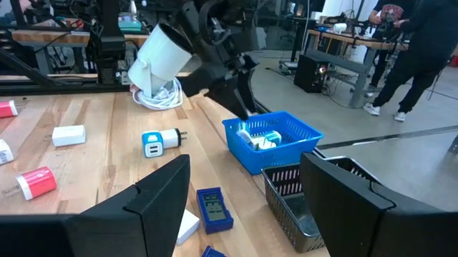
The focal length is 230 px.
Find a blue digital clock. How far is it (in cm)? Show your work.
Position in the image: (217, 218)
Endpoints: (200, 213), (225, 206)
Span in pixels = sqrt((225 - 200)^2 + (213 - 206)^2) = 26 px
Actual span: about 3.5 cm
Depth = focal length * actual span / span in pixels = 230 * 3.5 / 26 = 31.0 cm
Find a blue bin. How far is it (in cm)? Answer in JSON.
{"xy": [293, 129], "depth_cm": 46.8}
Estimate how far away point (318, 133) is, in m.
0.42
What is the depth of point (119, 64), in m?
0.68
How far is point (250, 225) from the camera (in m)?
0.30
